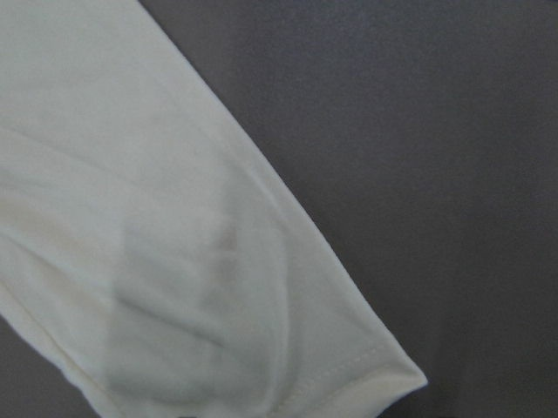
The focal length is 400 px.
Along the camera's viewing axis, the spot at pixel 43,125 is 14.8 cm out.
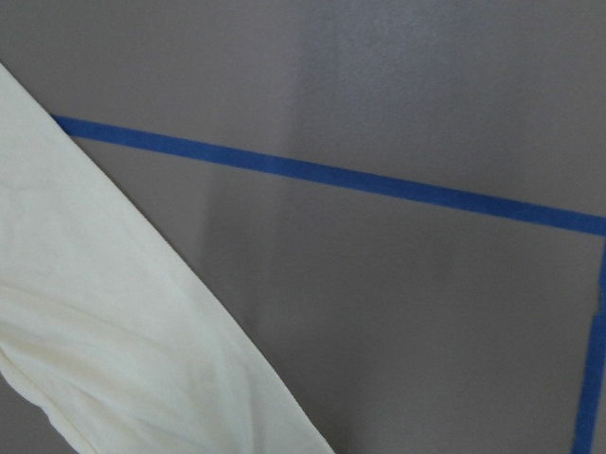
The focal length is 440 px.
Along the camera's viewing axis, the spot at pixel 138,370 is 23.5 cm out.
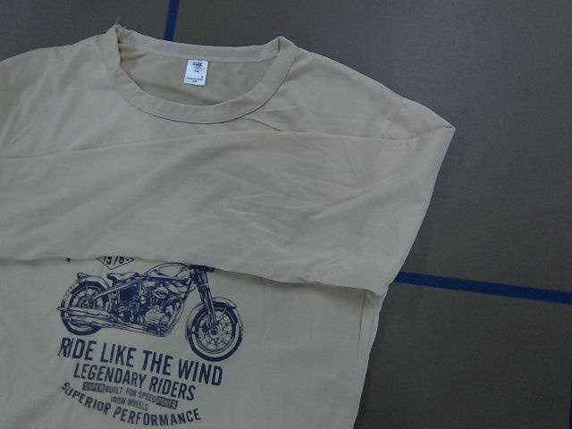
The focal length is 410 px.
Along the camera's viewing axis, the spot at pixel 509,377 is 34.1 cm out.
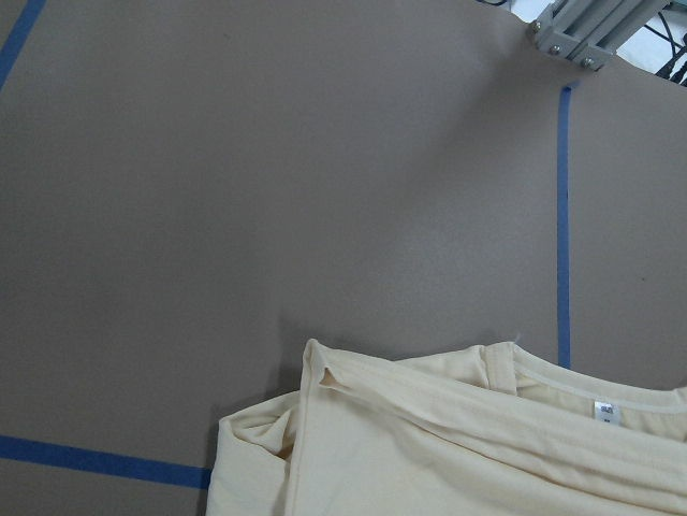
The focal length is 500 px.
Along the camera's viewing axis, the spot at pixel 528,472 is 30.8 cm out.
